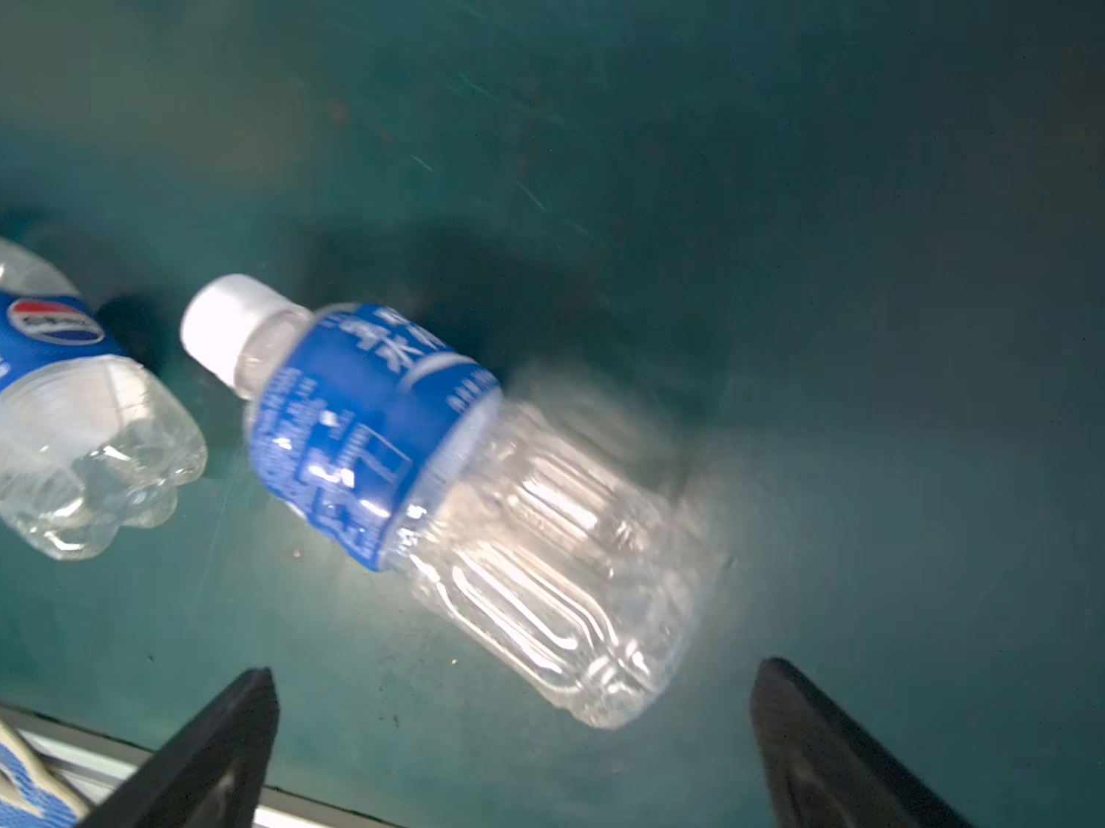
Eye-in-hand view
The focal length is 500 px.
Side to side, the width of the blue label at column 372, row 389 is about 1.8 in.
